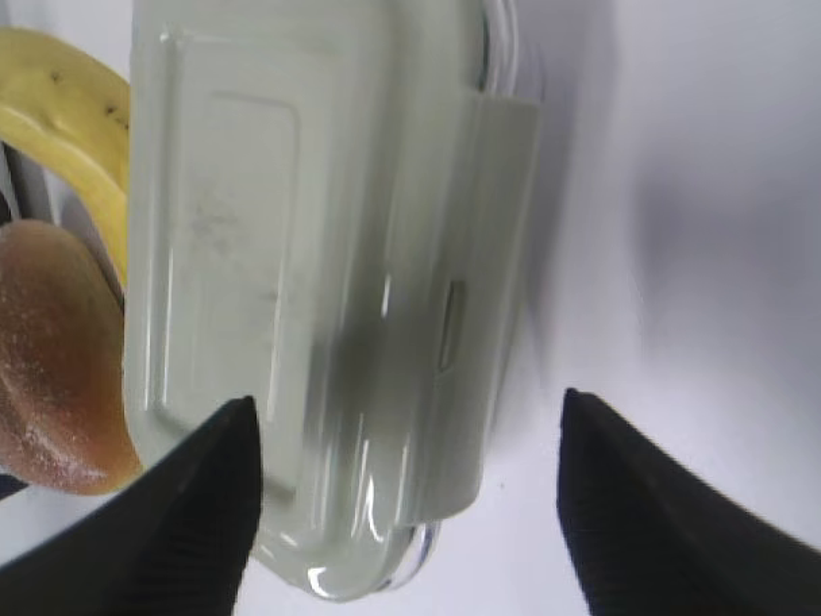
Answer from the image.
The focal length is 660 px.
Which side of the banana is its far side from the gripper, left or right, as the camera sees it?
Answer:
Left
Which direction in the picture, left or right, would the banana travel if it were pushed directly away from the gripper?
Answer:
Left
